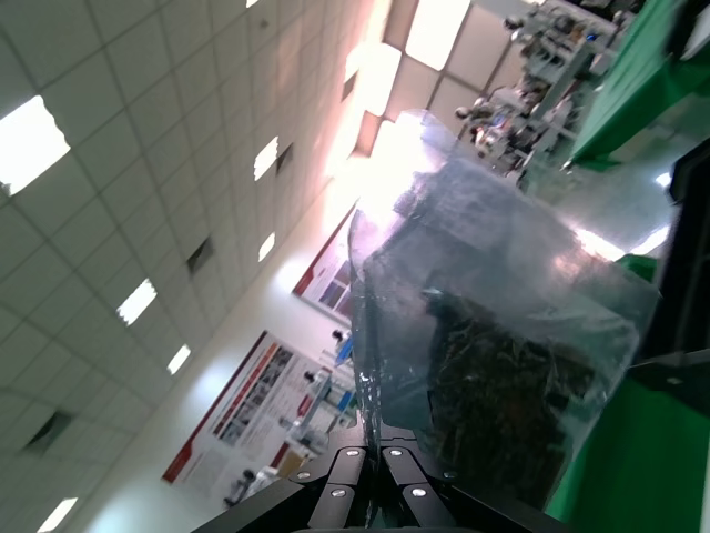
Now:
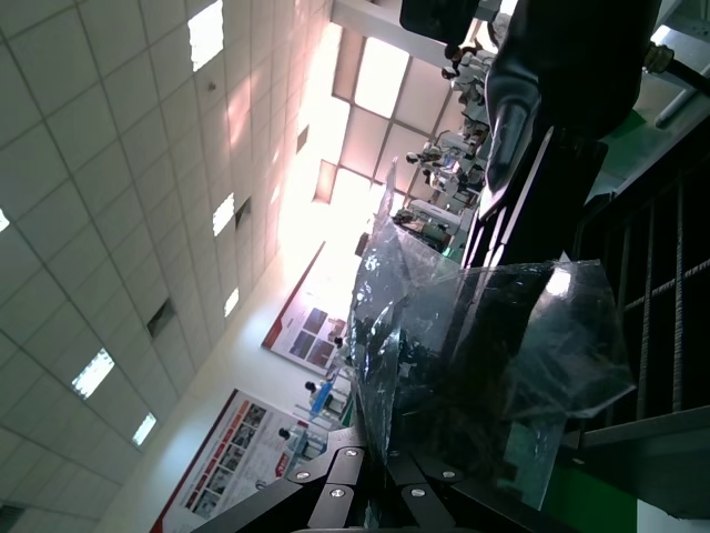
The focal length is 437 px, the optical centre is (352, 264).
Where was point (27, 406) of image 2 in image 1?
[78, 325]
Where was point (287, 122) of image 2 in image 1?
[335, 68]
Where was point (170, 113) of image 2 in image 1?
[222, 50]
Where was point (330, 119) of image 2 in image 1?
[378, 67]
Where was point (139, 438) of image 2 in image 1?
[173, 367]
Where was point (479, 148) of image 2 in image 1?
[536, 107]
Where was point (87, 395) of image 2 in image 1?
[129, 322]
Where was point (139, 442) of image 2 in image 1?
[173, 371]
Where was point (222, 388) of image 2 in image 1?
[252, 328]
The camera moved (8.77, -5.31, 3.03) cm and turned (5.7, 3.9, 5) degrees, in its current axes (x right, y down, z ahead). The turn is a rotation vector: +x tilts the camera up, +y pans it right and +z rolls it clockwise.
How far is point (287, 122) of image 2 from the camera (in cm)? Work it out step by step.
In image 1: (335, 68)
Lens distortion: small
With the camera's turn undone = (335, 68) rotated by (-5.7, -3.9, -5) degrees = (292, 120)
Disparity in x = 292 - 287 = 5 px, too small to triangulate
Estimated depth ≈ 740.2 cm
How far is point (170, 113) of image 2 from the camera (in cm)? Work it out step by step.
In image 1: (222, 50)
Lens distortion: small
With the camera's turn undone = (222, 50) rotated by (-5.7, -3.9, -5) degrees = (179, 110)
Disparity in x = 179 - 170 = 9 px, too small to triangulate
Estimated depth ≈ 441.4 cm
